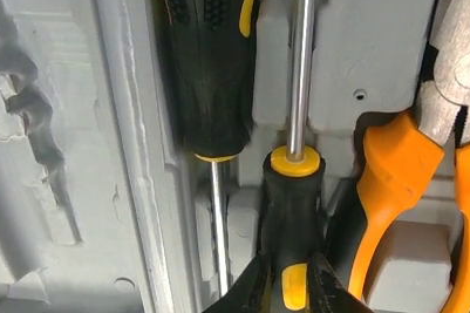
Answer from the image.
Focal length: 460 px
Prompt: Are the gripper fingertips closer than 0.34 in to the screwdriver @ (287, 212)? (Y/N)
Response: N.

